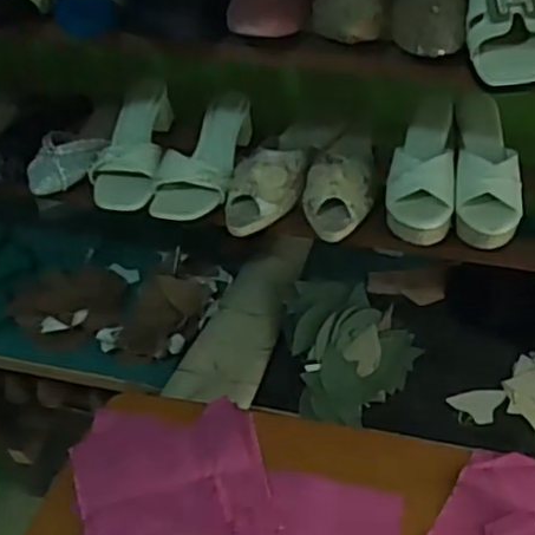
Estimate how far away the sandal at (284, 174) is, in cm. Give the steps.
Edge pixels: (306, 124), (233, 236)
Physical size ≈ 17.8 cm
Apparent size = √((306 - 233)² + (236 - 124)²) = 134 px
Focal length ≈ 720 px
Depth = focal length × physical size / apparent size = 720 × 17.8 / 134 = 95.6 cm
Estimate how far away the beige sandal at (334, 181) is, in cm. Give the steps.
Edge pixels: (353, 133), (327, 243)
Physical size ≈ 14.9 cm
Apparent size = √((353 - 327)² + (243 - 133)²) = 113 px
Depth = focal length × physical size / apparent size = 720 × 14.9 / 113 = 94.9 cm
